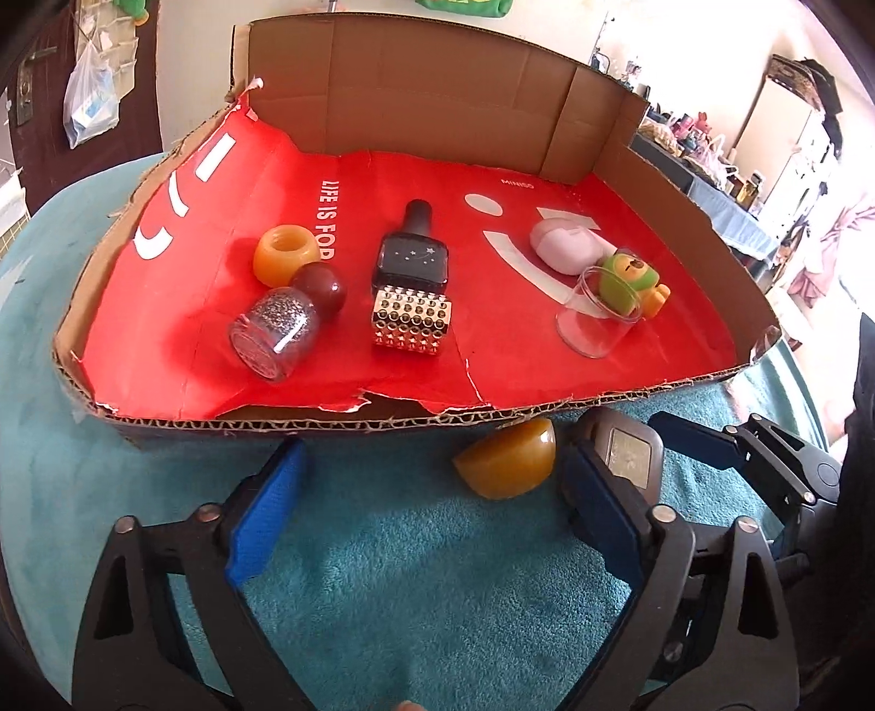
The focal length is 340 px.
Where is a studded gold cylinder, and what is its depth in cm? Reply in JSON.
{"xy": [408, 319], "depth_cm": 12.9}
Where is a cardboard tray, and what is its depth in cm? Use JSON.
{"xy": [350, 82], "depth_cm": 20.5}
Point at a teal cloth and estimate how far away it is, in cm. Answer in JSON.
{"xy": [399, 586], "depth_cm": 9.2}
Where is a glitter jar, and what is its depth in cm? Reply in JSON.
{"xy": [274, 334], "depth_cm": 11.2}
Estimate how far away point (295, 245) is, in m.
0.154
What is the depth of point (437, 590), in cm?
9.3
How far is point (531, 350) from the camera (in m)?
0.163
